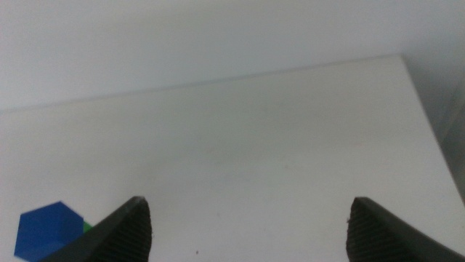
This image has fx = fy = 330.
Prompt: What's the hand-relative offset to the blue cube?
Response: 218 mm to the left / 166 mm down / 213 mm forward

